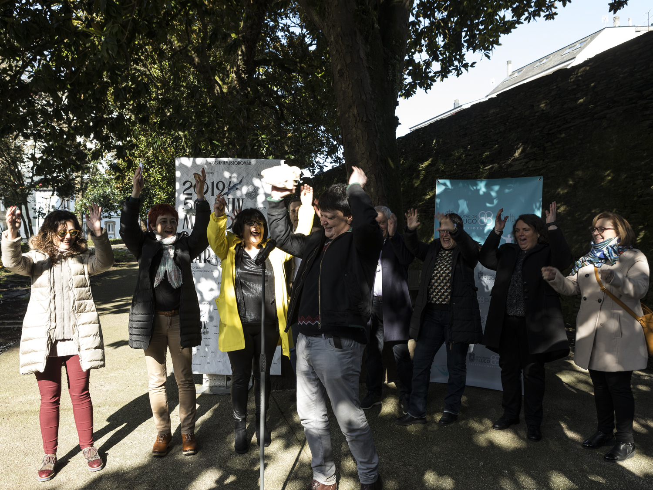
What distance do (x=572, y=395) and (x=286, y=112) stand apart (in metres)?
10.5

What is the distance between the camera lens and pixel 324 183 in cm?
1952

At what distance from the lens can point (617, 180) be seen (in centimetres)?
839

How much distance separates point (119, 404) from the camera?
190 inches

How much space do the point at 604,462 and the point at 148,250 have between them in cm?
383

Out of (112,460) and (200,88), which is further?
(200,88)

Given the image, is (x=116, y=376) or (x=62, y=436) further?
(x=116, y=376)

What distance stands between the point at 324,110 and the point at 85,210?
686 inches

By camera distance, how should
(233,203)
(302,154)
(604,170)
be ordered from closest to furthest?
(233,203), (604,170), (302,154)

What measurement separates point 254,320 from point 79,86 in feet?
19.0

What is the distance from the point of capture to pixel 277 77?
441 inches

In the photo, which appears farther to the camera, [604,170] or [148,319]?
[604,170]

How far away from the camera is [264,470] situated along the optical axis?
3.45m

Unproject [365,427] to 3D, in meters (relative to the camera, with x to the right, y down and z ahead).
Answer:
(0.24, 1.10, 2.79)

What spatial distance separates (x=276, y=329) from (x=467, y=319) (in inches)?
67.4

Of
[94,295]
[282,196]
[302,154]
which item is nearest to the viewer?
[282,196]

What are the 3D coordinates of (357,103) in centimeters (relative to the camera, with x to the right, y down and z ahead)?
(35, -158, 517)

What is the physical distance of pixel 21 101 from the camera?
8086 mm

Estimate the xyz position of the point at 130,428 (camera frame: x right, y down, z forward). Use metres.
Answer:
(-1.79, 1.67, 4.23)

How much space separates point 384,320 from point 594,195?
6.53 m

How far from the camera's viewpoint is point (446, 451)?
3.72m

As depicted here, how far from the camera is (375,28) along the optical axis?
18.0 ft

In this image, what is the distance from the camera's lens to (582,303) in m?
3.75
